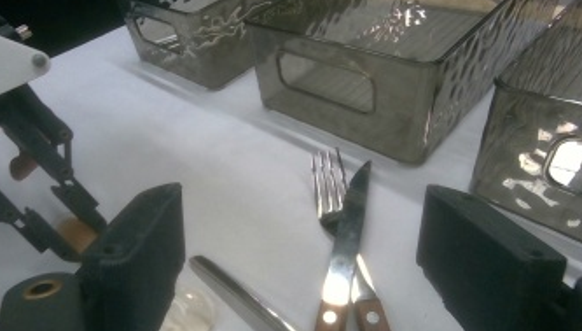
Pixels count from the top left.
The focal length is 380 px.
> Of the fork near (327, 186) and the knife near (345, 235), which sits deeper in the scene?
The fork is the farther one.
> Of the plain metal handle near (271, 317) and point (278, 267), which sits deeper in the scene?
Point (278, 267) is the farther one.
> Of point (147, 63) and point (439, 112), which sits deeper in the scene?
Point (147, 63) is the farther one.
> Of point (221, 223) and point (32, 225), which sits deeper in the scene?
Point (221, 223) is the farther one.
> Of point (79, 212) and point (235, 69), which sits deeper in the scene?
Point (235, 69) is the farther one.
